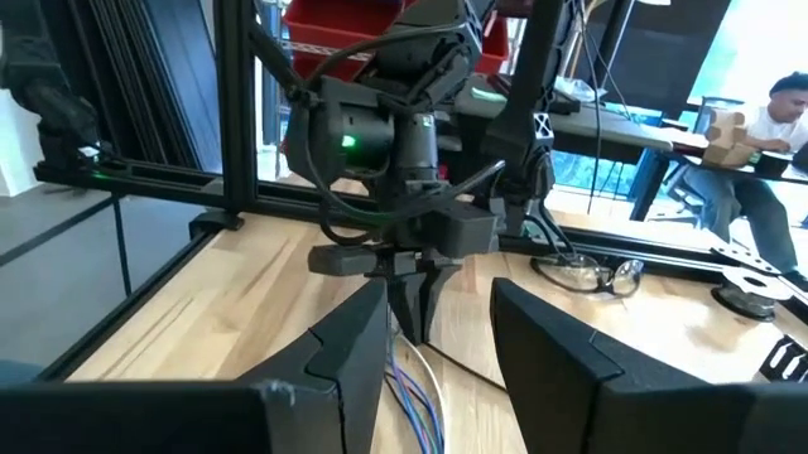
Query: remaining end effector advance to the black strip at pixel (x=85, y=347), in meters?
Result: roughly 0.163 meters
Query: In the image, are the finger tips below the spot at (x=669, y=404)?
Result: no
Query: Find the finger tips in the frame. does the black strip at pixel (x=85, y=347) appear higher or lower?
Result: lower
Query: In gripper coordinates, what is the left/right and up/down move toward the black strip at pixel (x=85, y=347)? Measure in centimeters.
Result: left 25.7 centimeters, down 13.8 centimeters
